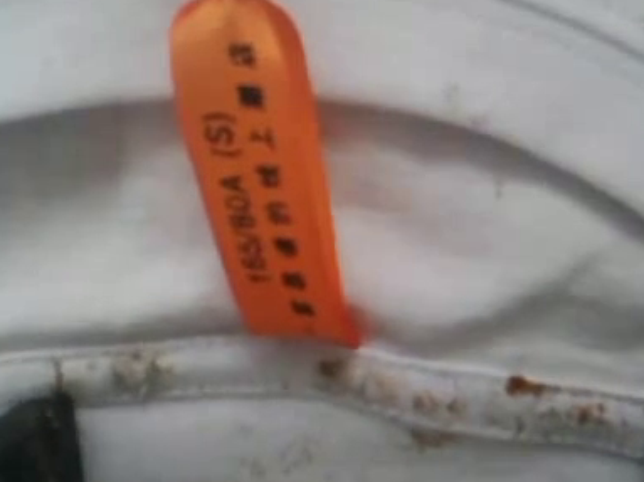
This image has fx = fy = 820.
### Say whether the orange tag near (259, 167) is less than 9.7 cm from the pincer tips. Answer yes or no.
yes

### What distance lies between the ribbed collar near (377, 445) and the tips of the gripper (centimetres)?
0.3 cm

